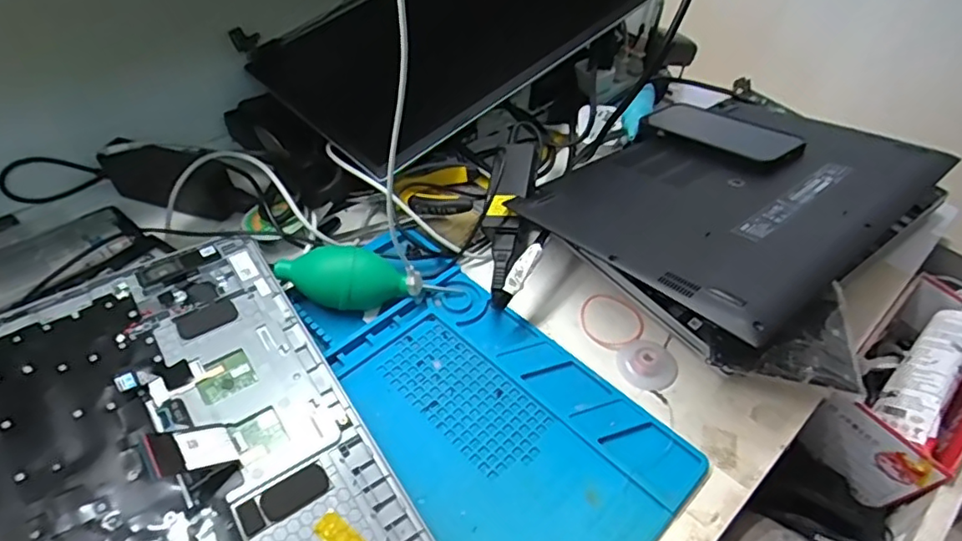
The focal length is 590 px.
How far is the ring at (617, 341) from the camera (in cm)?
49.2
